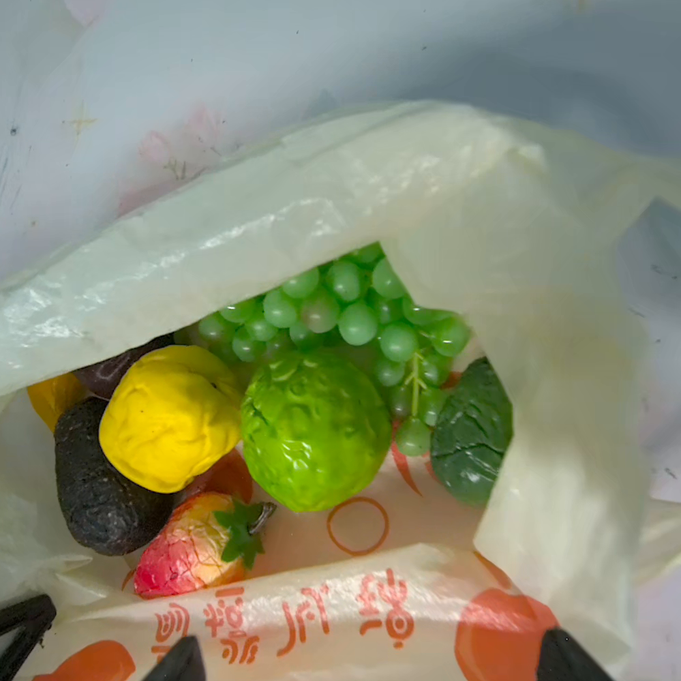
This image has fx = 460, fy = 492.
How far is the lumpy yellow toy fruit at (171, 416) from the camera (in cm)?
21.7
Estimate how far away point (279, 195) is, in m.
0.14
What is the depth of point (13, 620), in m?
0.24
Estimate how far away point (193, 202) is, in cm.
14.4
